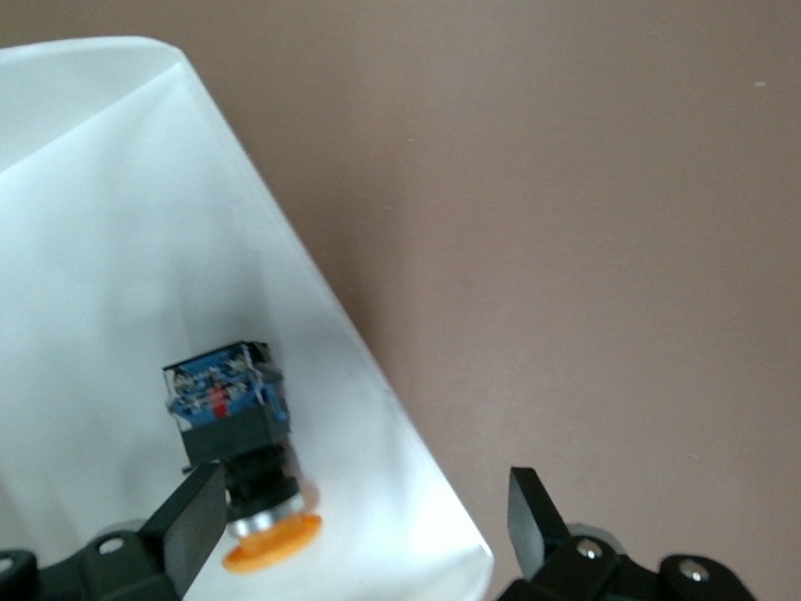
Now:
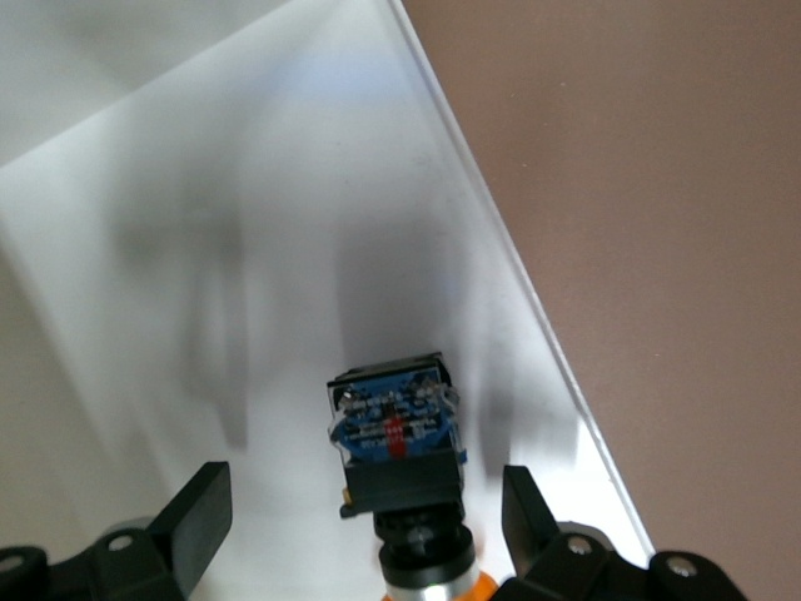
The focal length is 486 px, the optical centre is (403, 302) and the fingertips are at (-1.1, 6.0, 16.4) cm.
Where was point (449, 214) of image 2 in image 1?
[261, 238]
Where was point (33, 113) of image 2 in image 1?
out of view
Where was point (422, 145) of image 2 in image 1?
[235, 190]
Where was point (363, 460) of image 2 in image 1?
[195, 424]
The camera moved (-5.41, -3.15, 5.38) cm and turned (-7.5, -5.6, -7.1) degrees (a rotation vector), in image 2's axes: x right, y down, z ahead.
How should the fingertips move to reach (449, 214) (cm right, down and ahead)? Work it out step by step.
Same point in image 1: (261, 238)
Lens distortion: small
Corrected for the turn = (261, 238) rotated by (7.5, 5.6, 7.1) degrees = (321, 160)
Shift in x = 321 - 449 = -128 px
Pixels from centre = 321 - 403 = -82 px
Depth = (focal length * move right - pixels from centre * move ahead) / shift = (486 * (-5.41) - (-82) * 5.38) / (-128) = (-2629.26 - (-441.16)) / (-128) = -2188.1 / (-128) = 17.1 cm
Right of the camera = (x - centre x) * depth / focal length = (449 - 403) * 17.1 / 486 = 1.6 cm
Down from the camera = (y - centre y) * depth / focal length = (214 - 302) * 17.1 / 486 = -3.1 cm
Offset = (right, down, depth) - fingertips = (1.6, -3.1, 17.1) - (-1.1, 6.0, 16.4) = (2.7, -9.1, 0.7) cm
Between the fingers? no
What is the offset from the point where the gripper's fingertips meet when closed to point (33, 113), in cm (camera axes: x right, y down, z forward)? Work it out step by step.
Same point in image 1: out of view, so can't triangulate
Depth by eye ≈ 17.2 cm
Right of the camera ≈ -13.3 cm
Down from the camera ≈ -6.8 cm
Offset = (right, down, depth) - fingertips = (-13.3, -6.8, 17.2) - (-1.1, 6.0, 16.4) = (-12.2, -12.8, 0.8) cm
Between the fingers? no
